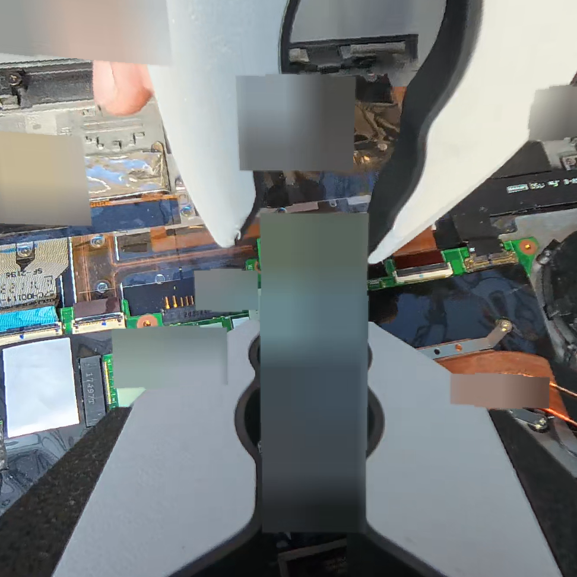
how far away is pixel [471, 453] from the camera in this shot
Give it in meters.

0.078m

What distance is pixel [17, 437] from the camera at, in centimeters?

14.0cm

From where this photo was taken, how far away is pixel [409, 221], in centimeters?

11.3cm

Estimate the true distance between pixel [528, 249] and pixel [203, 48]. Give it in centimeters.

14.6cm

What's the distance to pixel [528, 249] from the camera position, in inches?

7.2in

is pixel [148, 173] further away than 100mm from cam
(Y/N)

Y

